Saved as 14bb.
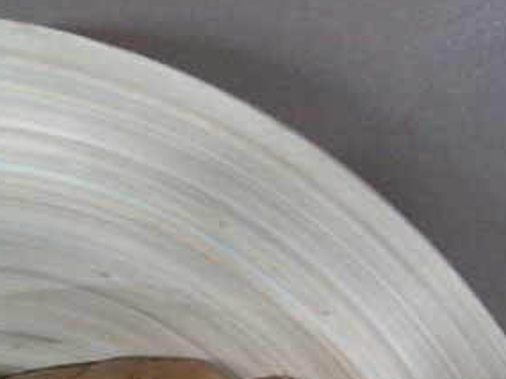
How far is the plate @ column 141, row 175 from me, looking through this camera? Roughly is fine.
15 cm.
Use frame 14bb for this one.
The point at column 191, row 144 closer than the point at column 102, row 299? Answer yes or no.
Yes.
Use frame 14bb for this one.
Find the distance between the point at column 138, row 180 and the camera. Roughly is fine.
15 cm.
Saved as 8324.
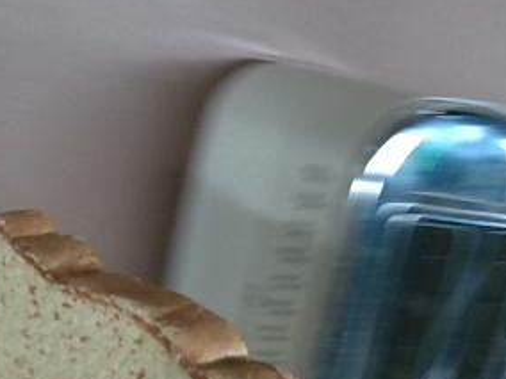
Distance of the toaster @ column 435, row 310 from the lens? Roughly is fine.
33 cm.
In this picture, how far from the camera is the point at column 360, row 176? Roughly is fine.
29 cm.
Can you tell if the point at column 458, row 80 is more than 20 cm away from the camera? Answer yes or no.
Yes.
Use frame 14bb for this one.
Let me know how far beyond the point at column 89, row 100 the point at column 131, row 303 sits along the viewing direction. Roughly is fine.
2 cm.
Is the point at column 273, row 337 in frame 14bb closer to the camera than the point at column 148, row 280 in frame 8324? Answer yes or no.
Yes.
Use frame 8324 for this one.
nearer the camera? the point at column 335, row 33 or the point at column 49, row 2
The point at column 49, row 2.
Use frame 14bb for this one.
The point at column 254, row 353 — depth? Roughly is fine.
16 cm.
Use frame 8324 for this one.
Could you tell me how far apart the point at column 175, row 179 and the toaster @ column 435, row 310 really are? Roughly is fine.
19 cm.
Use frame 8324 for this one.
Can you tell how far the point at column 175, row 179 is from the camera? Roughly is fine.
44 cm.
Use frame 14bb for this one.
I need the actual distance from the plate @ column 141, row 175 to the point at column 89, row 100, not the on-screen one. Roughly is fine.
2 cm.
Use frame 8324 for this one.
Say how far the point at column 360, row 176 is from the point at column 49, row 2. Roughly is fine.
20 cm.
